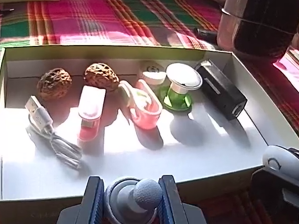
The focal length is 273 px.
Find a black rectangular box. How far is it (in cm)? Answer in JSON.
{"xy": [220, 89], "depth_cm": 25.2}
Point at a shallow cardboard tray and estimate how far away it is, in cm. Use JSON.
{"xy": [42, 207], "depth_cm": 13.4}
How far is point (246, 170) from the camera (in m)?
0.170
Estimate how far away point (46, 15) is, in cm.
34.1
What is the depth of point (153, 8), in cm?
43.0
